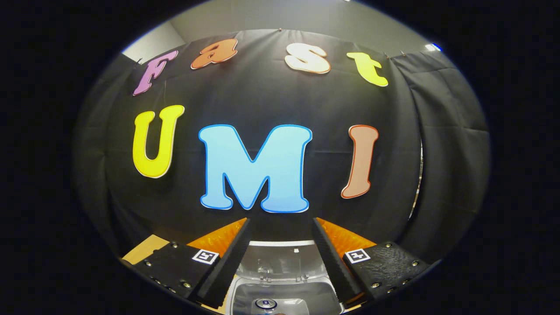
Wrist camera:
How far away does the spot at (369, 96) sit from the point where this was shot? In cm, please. 40.7 centimeters
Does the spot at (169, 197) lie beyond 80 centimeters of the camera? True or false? false
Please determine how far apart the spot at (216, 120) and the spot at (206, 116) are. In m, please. 0.040 meters
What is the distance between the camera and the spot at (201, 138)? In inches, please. 14.3 inches
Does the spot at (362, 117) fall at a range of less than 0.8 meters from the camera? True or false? true
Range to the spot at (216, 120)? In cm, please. 36.8 centimeters
